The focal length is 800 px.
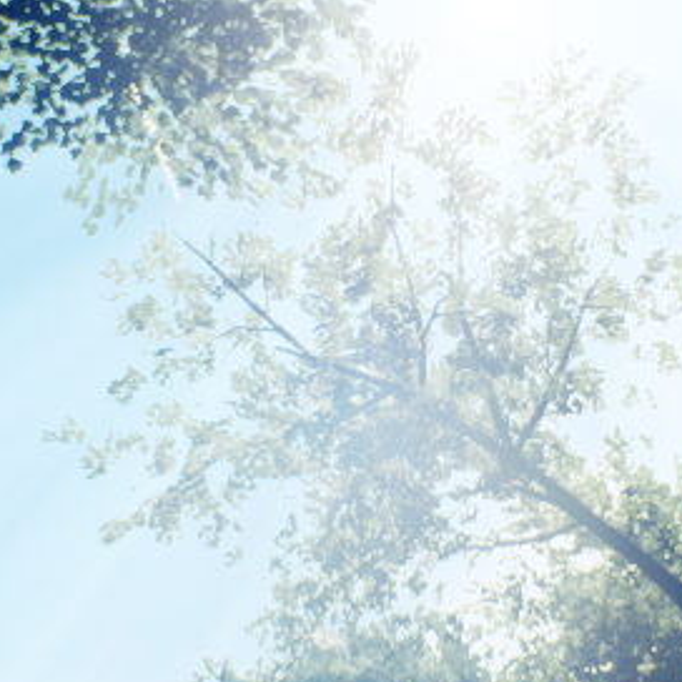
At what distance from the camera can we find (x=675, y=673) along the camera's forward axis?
5859 centimetres

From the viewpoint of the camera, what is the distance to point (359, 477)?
21485mm

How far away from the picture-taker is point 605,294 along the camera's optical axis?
18953 millimetres

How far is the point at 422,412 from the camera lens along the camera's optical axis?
718 inches

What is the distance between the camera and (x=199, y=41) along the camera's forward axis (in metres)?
15.9

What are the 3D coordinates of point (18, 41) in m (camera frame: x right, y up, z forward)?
(-5.44, 5.23, 14.56)

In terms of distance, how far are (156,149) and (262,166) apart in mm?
2983

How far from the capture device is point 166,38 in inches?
667

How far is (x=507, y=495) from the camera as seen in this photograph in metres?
23.6

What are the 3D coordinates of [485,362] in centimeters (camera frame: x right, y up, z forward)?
(311, -41, 1643)

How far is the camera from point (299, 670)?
6250 cm

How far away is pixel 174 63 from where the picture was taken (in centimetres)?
1749

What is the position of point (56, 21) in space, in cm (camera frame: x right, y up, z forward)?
(-486, 565, 1466)
